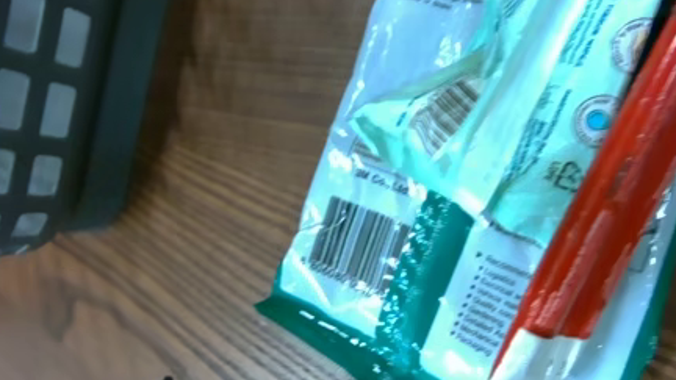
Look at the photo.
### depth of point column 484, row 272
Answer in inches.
I'd estimate 6.6 inches.

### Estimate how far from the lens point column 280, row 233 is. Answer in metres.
Roughly 0.240 metres from the viewpoint.

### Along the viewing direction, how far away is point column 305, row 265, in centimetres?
Somewhere near 20.6 centimetres.

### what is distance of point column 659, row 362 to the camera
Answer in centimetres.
It's about 14.4 centimetres away.

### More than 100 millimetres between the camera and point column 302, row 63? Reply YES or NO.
YES

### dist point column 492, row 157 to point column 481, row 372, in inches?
About 2.9 inches.

